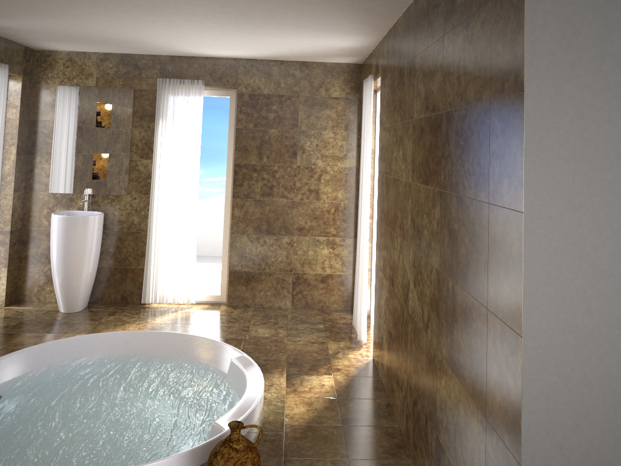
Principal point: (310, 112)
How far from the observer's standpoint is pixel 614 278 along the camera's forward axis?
154 cm

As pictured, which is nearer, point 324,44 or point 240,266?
point 324,44

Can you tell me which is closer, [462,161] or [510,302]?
[510,302]

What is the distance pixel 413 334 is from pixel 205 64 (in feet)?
11.4

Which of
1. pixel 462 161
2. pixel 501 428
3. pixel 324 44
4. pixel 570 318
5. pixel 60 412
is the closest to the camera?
pixel 570 318

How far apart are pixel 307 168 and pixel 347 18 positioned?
2.13 metres

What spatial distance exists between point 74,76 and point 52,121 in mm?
502

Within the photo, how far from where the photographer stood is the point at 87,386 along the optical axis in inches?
127

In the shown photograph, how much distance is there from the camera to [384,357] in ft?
11.7

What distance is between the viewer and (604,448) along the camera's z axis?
1.50 meters

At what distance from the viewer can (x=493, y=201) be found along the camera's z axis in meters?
1.77

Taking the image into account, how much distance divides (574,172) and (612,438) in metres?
0.77

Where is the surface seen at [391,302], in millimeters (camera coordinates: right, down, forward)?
(528, 1240, 3420)

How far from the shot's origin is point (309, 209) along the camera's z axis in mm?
5305

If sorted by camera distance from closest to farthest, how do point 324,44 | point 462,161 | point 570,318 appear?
point 570,318 → point 462,161 → point 324,44

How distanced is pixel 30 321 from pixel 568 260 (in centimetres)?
463

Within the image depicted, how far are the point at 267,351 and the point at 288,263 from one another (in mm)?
1493

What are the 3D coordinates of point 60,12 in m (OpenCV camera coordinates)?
(-1.78, -0.71, 3.74)

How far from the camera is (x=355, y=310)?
4.68m

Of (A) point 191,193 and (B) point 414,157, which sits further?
(A) point 191,193

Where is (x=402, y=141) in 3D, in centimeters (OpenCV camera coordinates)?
(58, 18, 326)

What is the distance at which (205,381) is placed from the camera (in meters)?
3.38

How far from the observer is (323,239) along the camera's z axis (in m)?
5.29
